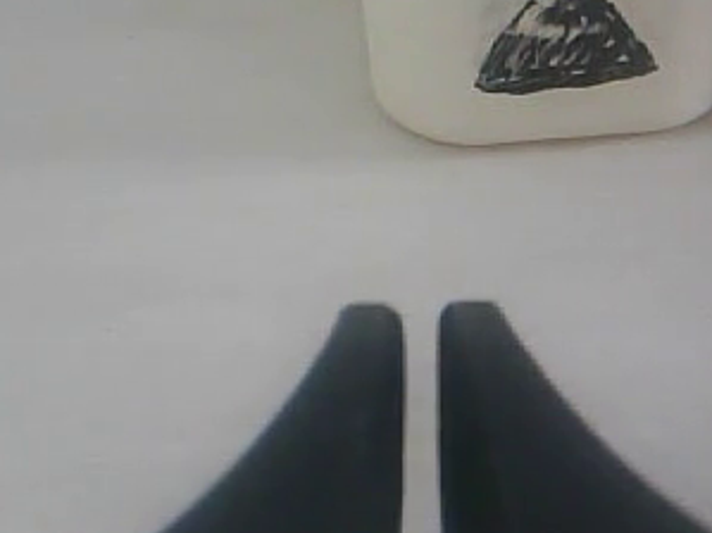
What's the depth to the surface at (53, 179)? About 481 mm
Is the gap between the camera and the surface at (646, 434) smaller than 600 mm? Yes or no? Yes
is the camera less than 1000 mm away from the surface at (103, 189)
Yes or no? Yes
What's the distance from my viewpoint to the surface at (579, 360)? About 380 mm
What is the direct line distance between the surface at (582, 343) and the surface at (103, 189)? About 204 mm
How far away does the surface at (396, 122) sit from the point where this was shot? About 500 mm
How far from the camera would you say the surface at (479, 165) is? About 471 mm
